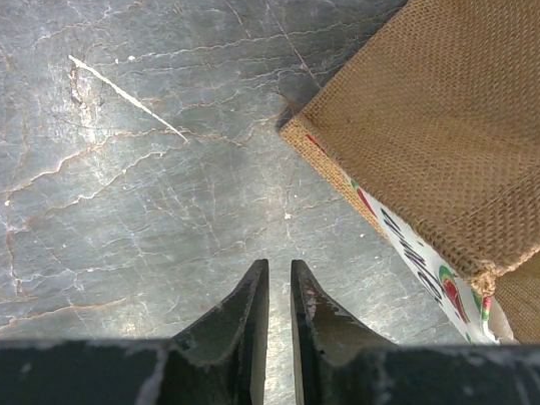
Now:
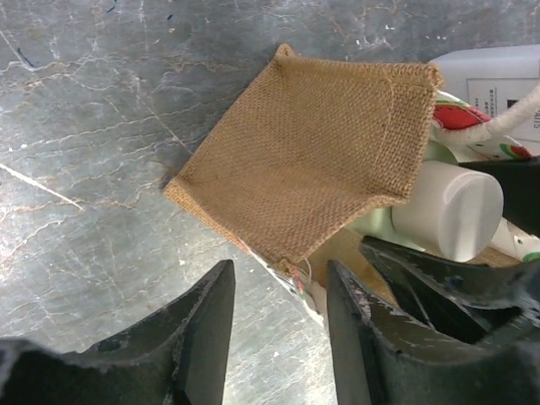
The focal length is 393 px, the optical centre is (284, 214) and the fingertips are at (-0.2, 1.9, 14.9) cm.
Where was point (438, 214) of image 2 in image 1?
out of view
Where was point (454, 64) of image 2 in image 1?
out of view
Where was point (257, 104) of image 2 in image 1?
[415, 30]
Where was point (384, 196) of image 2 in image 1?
out of view
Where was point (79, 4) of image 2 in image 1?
out of view
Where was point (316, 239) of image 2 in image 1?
[531, 241]
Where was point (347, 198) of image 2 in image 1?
out of view
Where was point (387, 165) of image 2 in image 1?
out of view
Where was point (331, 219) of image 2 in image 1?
out of view
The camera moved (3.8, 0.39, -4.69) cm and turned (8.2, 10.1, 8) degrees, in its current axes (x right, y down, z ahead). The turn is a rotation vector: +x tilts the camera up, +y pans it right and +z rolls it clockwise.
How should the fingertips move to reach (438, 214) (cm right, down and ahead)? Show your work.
In image 1: out of view, so can't triangulate
Estimated depth ≈ 18.5 cm
Right of the camera = (x − centre x) × depth ÷ focal length = (438 − 284) × 18.5 ÷ 393 = 7.2 cm
Down from the camera = (y − centre y) × depth ÷ focal length = (214 − 214) × 18.5 ÷ 393 = 0.0 cm
Offset = (right, down, depth) − fingertips = (7.2, 0.0, 18.5) − (-0.2, 1.9, 14.9) = (7.4, -1.9, 3.6) cm
If I closed now, would that point be between the fingertips? no
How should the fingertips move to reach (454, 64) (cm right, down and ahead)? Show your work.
In image 1: out of view, so can't triangulate
Estimated depth ≈ 32.3 cm
Right of the camera ≈ 14.1 cm
Down from the camera ≈ -12.5 cm
Offset = (right, down, depth) − fingertips = (14.1, -12.5, 32.3) − (-0.2, 1.9, 14.9) = (14.3, -14.4, 17.4) cm
If I closed now, would that point be between the fingertips? no
